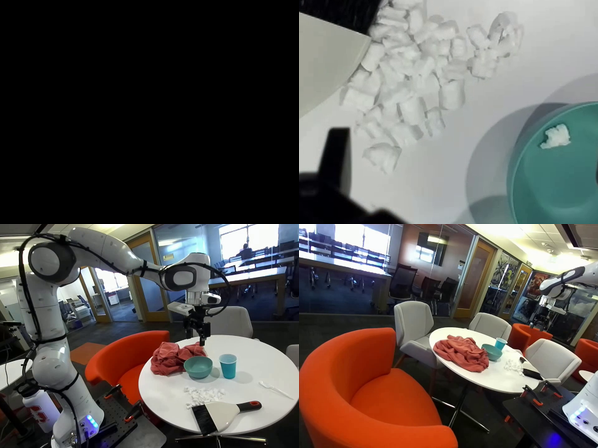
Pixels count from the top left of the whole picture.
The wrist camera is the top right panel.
**Question:** what is distance of the bowl at (563, 179) to the camera
Roughly is fine.
**Answer:** 54 cm

**Question:** Would the point at (595, 59) be more than 90 cm from the camera in this shot? Reply YES or NO.
**Answer:** NO

**Question:** I'd like the distance from the camera to the point at (502, 110). Roughly is fine.
**Answer:** 52 cm

**Question:** What's the camera's distance to the point at (381, 56)? Roughly is fine.
**Answer:** 46 cm

**Question:** Is the separation between the point at (466, 101) and the camera under 30 cm? Reply YES or NO.
**Answer:** NO

**Question:** Find the distance between the point at (532, 14) and the camera. Roughly is fine.
**Answer:** 50 cm

**Question:** Estimate, in the real 3D scene, the distance from the bowl at (563, 179) to the point at (502, 110). Roughly is fine.
**Answer:** 10 cm

**Question:** Estimate depth: the point at (561, 170). Roughly is fine.
**Answer:** 54 cm

